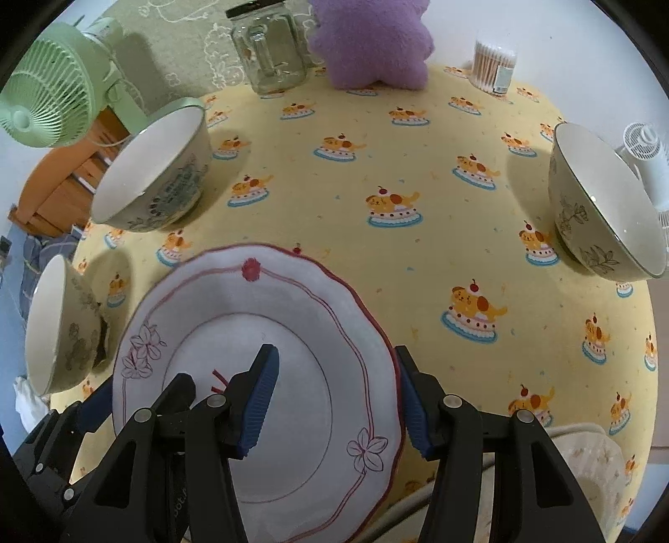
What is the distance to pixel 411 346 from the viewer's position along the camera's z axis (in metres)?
0.14

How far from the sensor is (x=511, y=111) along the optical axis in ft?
0.64

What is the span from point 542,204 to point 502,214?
0.05 metres

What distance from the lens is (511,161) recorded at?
170 mm

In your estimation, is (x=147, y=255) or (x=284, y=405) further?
(x=147, y=255)

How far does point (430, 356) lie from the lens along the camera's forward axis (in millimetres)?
131

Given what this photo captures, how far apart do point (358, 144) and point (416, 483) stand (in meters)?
0.25

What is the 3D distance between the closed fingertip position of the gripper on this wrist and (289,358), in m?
0.02

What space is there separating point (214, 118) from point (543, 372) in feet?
1.37

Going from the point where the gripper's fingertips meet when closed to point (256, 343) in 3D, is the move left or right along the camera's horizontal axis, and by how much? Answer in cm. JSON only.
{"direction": "left", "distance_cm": 4.0}

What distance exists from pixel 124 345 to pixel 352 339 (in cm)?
14.7

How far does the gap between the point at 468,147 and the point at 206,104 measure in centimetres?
35.8

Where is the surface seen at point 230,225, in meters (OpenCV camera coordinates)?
(-0.078, -0.046, 0.183)

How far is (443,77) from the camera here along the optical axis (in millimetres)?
229

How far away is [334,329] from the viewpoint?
109mm

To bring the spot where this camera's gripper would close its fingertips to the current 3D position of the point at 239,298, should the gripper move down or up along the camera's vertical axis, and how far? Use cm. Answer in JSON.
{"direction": "up", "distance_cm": 3.0}

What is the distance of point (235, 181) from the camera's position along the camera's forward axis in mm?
200

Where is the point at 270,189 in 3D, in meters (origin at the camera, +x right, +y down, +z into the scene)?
(-0.049, -0.077, 0.190)

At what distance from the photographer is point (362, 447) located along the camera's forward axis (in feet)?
0.28

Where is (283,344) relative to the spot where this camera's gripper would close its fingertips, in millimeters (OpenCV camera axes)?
(-25, -8, -8)

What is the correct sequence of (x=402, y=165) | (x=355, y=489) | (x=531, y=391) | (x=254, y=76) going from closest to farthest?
(x=355, y=489) < (x=531, y=391) < (x=402, y=165) < (x=254, y=76)

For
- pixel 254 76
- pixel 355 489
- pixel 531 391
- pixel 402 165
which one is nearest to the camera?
pixel 355 489

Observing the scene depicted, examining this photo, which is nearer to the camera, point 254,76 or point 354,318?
point 354,318

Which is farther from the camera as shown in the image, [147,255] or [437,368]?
[147,255]

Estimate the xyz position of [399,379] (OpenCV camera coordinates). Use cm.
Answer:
(2.6, 3.5, 9.1)

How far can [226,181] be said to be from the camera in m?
0.20
